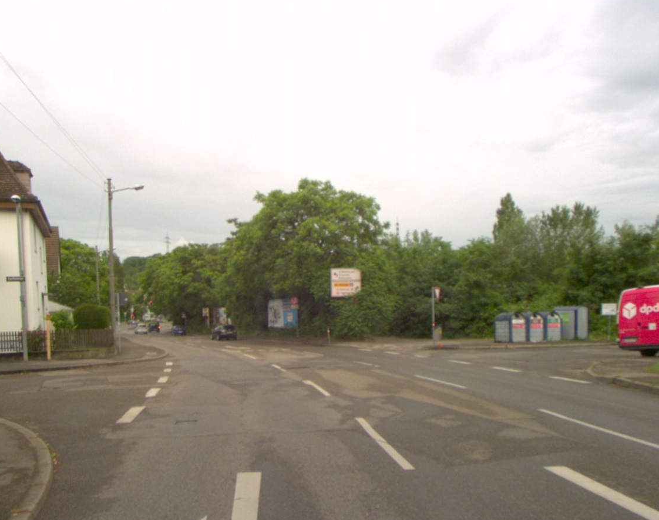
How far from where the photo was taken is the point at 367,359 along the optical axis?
22.4 m

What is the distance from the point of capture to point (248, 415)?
9.44 m

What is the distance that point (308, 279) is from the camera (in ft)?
131

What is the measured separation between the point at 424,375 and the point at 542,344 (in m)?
14.4

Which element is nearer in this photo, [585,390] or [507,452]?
[507,452]

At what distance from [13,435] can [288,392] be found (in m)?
6.47

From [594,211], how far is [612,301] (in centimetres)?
909

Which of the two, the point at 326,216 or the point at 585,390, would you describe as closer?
the point at 585,390

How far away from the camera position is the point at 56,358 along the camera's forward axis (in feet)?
63.7

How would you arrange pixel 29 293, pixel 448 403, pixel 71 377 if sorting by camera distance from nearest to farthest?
1. pixel 448 403
2. pixel 71 377
3. pixel 29 293

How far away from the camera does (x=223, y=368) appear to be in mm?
18783

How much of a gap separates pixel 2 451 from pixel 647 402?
1169cm

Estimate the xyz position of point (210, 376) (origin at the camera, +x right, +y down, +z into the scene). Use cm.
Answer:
(-385, 373, 1649)

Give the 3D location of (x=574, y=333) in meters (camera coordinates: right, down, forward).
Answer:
(13.40, 4.26, 30.79)

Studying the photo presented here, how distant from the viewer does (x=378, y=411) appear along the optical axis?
9833 mm

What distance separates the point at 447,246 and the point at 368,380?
116 feet

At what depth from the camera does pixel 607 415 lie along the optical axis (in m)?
9.50

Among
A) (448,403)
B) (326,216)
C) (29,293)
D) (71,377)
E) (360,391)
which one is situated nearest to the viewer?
(448,403)

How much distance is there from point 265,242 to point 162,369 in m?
19.8

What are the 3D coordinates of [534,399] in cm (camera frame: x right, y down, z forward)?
(415, 291, 1110)

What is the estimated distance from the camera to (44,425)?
8.58 metres

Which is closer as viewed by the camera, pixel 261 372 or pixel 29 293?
pixel 261 372

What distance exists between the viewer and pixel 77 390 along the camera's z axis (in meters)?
13.0
